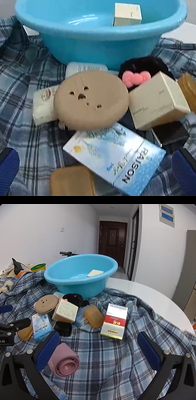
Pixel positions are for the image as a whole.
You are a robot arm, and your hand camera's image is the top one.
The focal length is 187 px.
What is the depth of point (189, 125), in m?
0.22
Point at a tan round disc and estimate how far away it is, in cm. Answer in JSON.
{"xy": [91, 100], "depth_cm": 19.4}
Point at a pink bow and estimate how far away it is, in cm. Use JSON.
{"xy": [136, 78], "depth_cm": 21.2}
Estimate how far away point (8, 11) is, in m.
1.75
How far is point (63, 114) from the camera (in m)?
0.18
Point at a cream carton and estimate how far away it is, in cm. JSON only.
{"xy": [156, 100], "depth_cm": 18.1}
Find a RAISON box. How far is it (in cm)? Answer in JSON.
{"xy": [120, 163], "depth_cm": 16.5}
